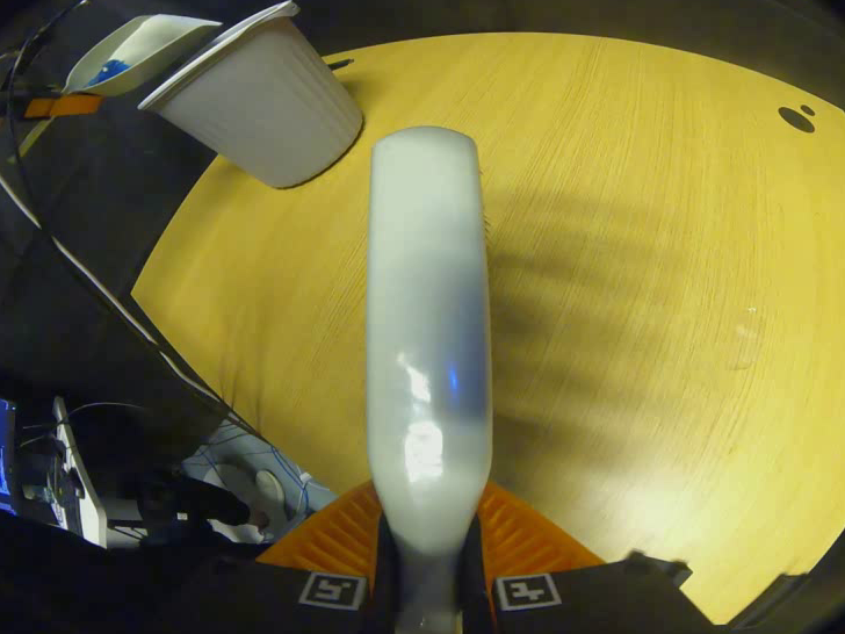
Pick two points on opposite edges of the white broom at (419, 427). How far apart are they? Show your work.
True span ≈ 3.5 cm
Opposite edges: (367, 427), (491, 427)
Span in pixels = 491 - 367 = 124 px
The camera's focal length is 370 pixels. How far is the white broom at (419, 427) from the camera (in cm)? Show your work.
Distance from the camera = focal length × true span / span in pixels = 370 × 3.5 / 124 = 10.4 cm
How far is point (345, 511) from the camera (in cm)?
10.7
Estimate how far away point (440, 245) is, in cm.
10.1
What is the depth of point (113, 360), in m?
0.87
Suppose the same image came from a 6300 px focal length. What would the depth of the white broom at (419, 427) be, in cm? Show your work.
Distance from the camera = focal length × true span / span in pixels = 6300 × 3.5 / 124 = 177.8 cm
